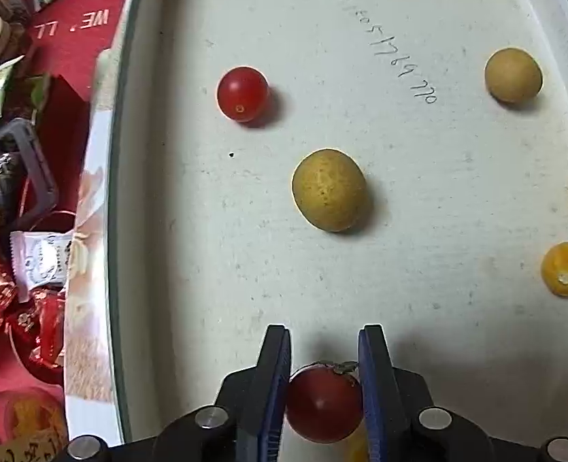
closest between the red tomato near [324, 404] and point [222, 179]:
red tomato near [324, 404]
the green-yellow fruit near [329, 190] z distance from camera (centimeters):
13.5
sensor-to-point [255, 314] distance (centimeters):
15.2
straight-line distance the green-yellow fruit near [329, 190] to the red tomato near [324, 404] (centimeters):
6.7
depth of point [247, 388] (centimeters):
9.4
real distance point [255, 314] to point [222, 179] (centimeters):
5.3
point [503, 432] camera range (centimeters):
13.8
